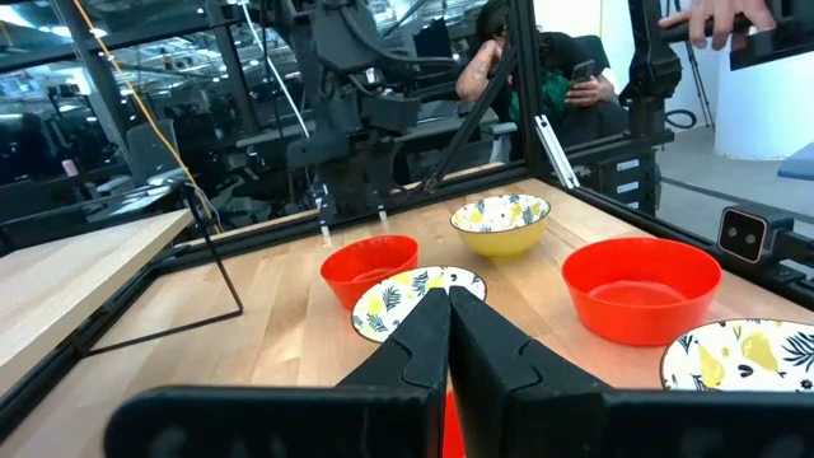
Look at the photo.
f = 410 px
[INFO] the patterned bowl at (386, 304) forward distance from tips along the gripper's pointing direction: 25.6 cm
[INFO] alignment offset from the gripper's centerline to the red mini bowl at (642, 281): Right: 21.3 cm and down: 12.3 cm
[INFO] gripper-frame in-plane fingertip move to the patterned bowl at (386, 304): Left: 3.5 cm and down: 14.6 cm
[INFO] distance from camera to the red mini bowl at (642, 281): 39.4 cm
